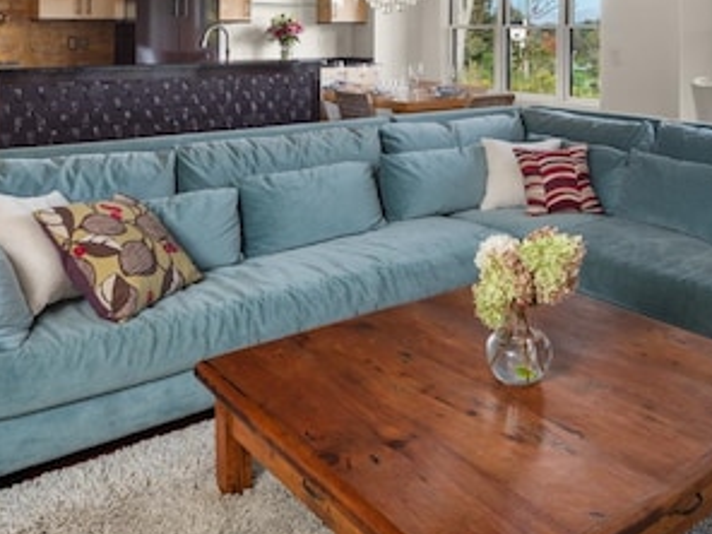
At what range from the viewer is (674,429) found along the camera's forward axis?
73.9 inches

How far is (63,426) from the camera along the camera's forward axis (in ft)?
9.12

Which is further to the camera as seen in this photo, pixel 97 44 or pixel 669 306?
pixel 97 44

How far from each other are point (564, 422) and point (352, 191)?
2.02m

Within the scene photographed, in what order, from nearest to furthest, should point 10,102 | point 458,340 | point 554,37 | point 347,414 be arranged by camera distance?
point 347,414
point 458,340
point 10,102
point 554,37

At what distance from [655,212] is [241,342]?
188cm

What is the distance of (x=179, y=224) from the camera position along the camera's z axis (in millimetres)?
3330

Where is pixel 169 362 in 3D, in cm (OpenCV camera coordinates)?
(-57, 30, 291)

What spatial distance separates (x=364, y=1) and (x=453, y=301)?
7.38 metres

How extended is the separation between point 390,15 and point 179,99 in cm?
382

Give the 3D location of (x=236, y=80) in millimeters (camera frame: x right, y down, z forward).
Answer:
(-881, -1428, 6666)

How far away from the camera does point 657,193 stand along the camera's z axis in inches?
144

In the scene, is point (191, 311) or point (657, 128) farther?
point (657, 128)

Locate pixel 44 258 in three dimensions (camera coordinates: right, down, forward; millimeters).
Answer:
(-962, -37, 2933)

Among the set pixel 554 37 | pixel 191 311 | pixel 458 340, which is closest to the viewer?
pixel 458 340

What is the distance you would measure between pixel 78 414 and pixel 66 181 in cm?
96

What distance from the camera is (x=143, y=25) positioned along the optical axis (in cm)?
799

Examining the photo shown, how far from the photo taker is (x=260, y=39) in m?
9.29

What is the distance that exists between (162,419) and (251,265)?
685 mm

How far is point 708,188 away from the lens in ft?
11.3

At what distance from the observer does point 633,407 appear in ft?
6.54

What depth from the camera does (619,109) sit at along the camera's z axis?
6.37 metres

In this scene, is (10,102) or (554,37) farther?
(554,37)
